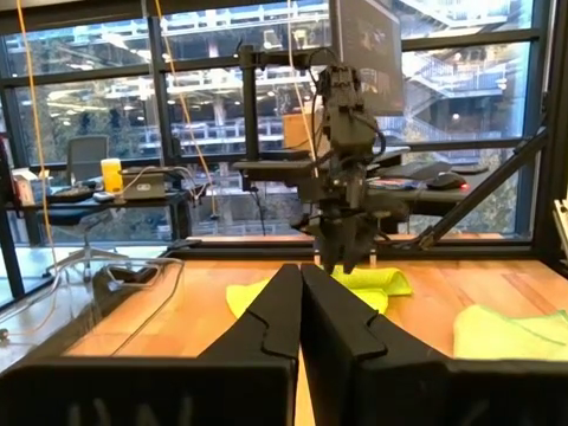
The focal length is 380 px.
So how far away from us is the point at (224, 30) in this picture? Answer: Close to 10.0 ft.
If I'm looking through this camera, how far away is the point at (95, 34)? Answer: Somewhere near 10.6 ft.
how far apart the point at (522, 68) and the point at (353, 288) Answer: Approximately 10.6 ft.
I want to know how far the point at (353, 288) is from the camera. Answer: 2.0 ft or so.
What's the 3D distance the point at (321, 206) to the point at (224, 30)? Answer: roughly 9.6 ft
